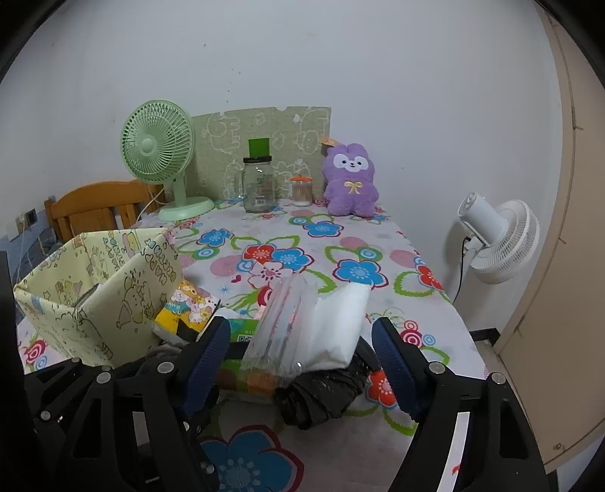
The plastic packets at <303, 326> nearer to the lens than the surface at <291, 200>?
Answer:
yes
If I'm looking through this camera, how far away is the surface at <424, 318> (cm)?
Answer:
24.5 centimeters
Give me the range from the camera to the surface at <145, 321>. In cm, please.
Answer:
18.0 centimeters
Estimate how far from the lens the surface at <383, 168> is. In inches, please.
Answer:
24.7 inches
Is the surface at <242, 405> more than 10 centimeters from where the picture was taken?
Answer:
yes
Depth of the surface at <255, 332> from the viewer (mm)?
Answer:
173 millimeters
